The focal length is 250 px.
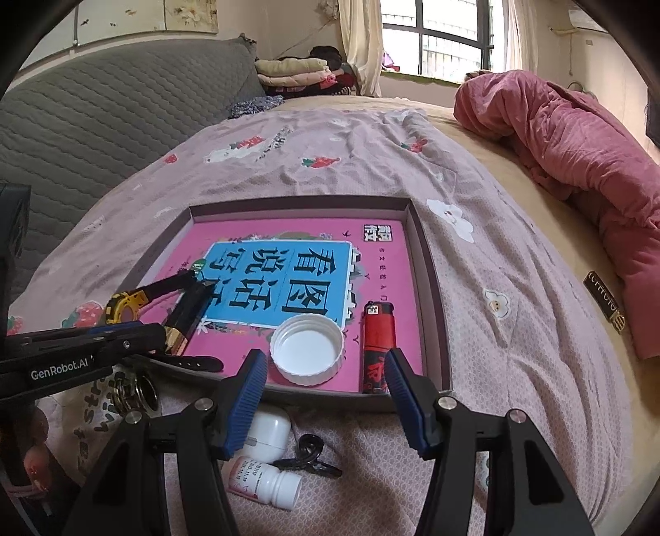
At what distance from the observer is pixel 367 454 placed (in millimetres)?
130

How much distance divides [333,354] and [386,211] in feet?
0.606

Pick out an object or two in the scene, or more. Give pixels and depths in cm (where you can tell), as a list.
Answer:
- rolled pink quilt [578,165]
- black hair clip [309,454]: 12.7 cm
- white pill bottle [264,483]: 10.3 cm
- grey headboard [103,124]
- white cap [307,351]: 16.9 cm
- white case [268,433]: 13.5 cm

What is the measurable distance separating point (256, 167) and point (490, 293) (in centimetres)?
44.0

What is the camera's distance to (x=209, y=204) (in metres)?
0.302

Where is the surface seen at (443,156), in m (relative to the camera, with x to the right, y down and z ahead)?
(0.219, -0.242, 0.400)

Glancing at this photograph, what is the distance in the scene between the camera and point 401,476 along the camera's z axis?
0.381 ft

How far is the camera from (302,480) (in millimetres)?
120

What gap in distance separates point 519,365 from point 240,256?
0.290m

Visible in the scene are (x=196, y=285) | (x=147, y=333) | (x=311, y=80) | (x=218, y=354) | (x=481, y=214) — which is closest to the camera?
(x=147, y=333)

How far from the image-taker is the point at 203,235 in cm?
29.1

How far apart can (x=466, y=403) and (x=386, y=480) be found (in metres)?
0.073

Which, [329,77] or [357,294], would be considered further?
[329,77]

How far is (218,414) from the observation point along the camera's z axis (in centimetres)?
6.8

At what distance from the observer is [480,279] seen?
0.710 ft

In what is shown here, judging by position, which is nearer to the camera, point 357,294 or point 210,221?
point 357,294

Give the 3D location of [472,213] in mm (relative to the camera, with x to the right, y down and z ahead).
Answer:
(206, -100, 307)

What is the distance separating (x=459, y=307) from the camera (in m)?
0.195
